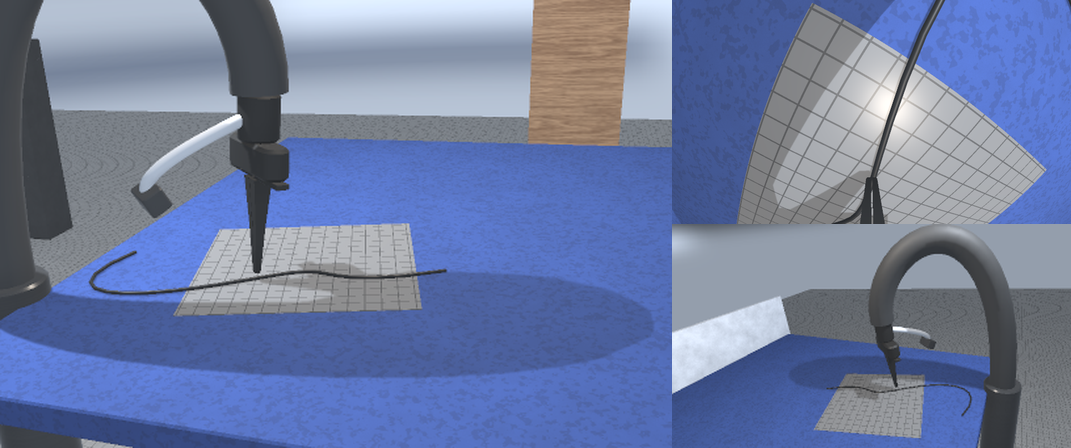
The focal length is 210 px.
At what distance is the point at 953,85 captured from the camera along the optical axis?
0.117 meters

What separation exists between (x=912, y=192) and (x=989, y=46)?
123mm

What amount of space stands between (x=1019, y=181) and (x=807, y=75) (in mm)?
213

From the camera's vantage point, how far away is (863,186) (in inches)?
5.96

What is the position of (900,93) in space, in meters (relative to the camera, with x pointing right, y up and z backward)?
(0.016, 0.010, -0.113)

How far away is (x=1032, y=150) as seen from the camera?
0.146 metres

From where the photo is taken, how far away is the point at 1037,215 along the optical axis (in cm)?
21.0

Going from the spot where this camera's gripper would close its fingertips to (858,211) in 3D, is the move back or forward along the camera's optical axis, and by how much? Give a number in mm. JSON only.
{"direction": "forward", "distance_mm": 26}

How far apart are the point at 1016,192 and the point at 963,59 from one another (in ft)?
0.551

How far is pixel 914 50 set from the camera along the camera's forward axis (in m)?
0.103

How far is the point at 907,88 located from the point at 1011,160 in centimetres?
12.1

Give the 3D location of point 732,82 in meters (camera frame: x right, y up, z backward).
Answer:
(-0.089, 0.019, -0.111)

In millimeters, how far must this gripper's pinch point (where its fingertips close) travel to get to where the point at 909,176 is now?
32

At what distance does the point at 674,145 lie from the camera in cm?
13.3

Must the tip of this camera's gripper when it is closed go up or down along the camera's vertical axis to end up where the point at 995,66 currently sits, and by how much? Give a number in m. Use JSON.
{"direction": "up", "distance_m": 0.074}

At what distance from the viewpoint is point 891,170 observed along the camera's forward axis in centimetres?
14.5

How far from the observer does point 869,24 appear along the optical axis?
0.329ft

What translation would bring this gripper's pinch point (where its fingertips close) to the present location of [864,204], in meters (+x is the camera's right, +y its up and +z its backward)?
(-0.004, -0.009, 0.022)

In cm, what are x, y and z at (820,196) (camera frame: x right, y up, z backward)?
(-4.2, -6.9, -15.6)

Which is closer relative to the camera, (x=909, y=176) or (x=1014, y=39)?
(x=1014, y=39)

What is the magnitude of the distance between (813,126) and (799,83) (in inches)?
1.14

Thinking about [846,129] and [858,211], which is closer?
[846,129]

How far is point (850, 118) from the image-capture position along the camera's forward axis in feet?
0.408

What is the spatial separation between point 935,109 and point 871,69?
1.85 inches
